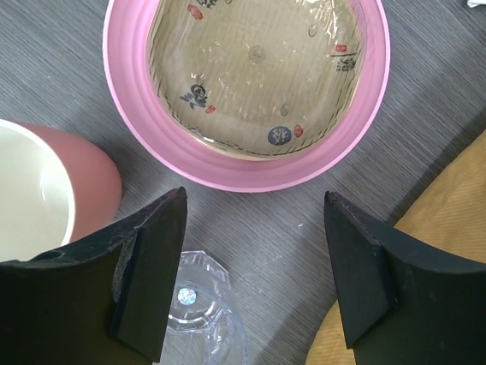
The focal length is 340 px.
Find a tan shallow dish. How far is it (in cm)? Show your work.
Pixel: (256, 48)
Edges: (149, 56), (361, 56)
Size in the image = 361 - 149 = 212 px
Physical size ~ 14.9 cm
Depth = focal length * physical size / size in the image = 340 * 14.9 / 212 = 23.9 cm
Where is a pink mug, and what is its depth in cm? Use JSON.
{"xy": [55, 187], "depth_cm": 24.1}
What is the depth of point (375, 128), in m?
0.267
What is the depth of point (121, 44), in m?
0.227
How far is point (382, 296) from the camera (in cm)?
7.8
